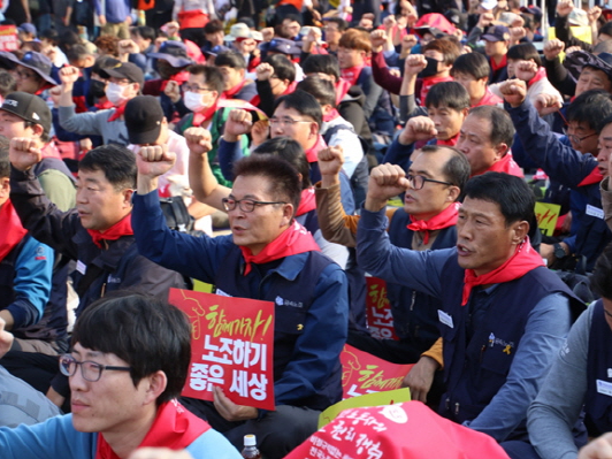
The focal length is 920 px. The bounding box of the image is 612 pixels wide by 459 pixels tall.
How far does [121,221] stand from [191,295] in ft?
2.36

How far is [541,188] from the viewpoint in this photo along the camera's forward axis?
702 centimetres

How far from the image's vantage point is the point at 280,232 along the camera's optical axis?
3.94 meters

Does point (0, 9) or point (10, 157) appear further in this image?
point (0, 9)

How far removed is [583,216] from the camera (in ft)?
17.2

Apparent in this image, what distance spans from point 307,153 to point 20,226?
198 cm

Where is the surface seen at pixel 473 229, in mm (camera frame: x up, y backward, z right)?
(0, -3567, 650)

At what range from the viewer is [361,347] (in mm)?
4674

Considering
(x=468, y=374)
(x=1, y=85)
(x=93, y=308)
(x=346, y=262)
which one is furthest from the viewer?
(x=1, y=85)

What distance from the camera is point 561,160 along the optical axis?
17.3ft

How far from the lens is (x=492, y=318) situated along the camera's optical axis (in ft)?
11.5

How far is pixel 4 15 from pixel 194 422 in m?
14.4

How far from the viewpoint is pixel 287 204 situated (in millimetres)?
3954

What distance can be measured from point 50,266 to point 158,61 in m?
6.54

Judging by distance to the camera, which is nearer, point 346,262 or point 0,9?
point 346,262

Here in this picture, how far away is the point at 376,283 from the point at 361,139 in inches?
95.4

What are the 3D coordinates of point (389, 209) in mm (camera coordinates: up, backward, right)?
(127, -5957, 541)

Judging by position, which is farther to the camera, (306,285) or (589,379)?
(306,285)

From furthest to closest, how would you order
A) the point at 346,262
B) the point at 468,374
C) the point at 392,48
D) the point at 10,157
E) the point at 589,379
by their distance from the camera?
the point at 392,48, the point at 346,262, the point at 10,157, the point at 468,374, the point at 589,379

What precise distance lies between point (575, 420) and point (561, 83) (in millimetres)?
5625

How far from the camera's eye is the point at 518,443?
3.24m

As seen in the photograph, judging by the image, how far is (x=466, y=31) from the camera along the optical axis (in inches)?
586

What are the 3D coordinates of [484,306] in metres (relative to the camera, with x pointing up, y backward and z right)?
(-0.30, -3.57, 0.69)
